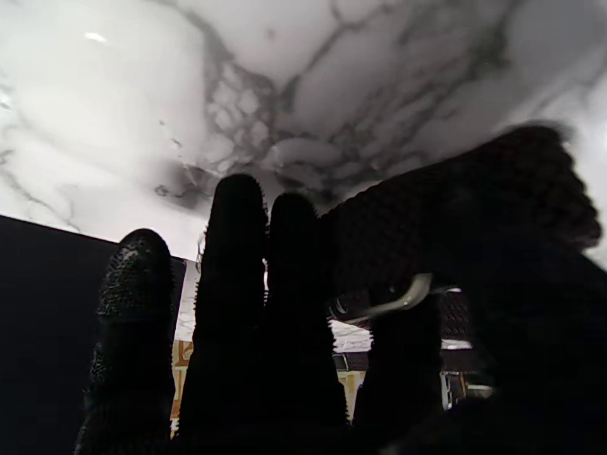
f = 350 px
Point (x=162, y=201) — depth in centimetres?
The camera sees point (x=162, y=201) at a depth of 13.6 centimeters.
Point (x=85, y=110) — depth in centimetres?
The camera sees point (x=85, y=110) at a depth of 9.2 centimeters.
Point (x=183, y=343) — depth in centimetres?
The camera sees point (x=183, y=343) at a depth of 68.9 centimeters.
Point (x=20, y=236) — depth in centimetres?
The camera sees point (x=20, y=236) at a depth of 14.9 centimeters.
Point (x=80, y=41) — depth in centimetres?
The camera sees point (x=80, y=41) at a depth of 7.3 centimeters.
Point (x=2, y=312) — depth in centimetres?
The camera sees point (x=2, y=312) at a depth of 13.7 centimeters.
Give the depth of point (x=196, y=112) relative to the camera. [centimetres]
Measured from the camera, point (x=196, y=112) is 9.2 centimeters away.
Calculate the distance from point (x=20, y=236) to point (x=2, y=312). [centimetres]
The vector from point (x=20, y=236) to point (x=2, y=312) has a length of 3.4 centimeters.
